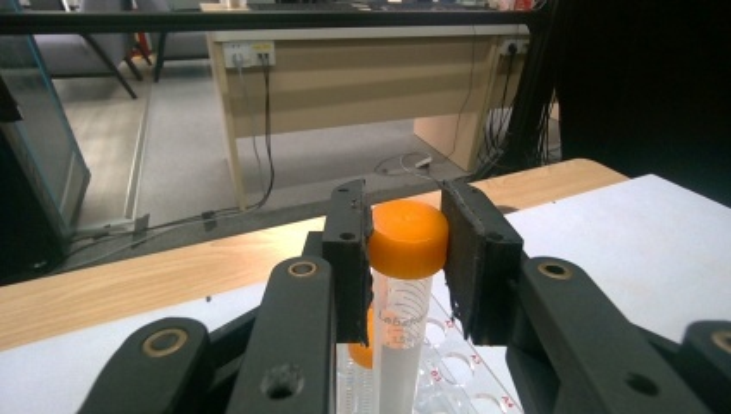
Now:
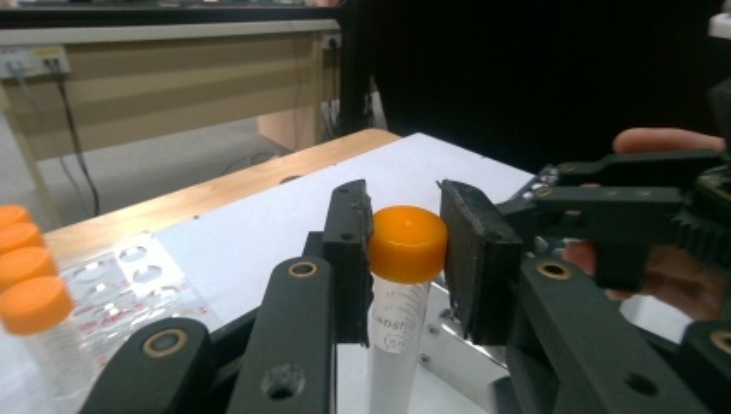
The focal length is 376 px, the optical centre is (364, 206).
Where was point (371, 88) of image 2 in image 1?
[551, 100]
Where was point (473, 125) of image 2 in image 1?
[688, 159]
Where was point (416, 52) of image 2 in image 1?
[622, 66]
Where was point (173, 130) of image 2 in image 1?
[344, 123]
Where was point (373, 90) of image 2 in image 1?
[553, 102]
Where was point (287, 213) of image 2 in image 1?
hidden
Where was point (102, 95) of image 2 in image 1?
[294, 86]
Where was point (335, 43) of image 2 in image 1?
[515, 49]
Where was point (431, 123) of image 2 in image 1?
[625, 149]
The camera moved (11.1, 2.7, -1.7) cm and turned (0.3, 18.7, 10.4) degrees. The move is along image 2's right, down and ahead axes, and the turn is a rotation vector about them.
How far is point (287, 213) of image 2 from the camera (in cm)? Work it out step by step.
Match in image 1: hidden, so can't triangulate
Depth by eye ≈ 41.6 cm
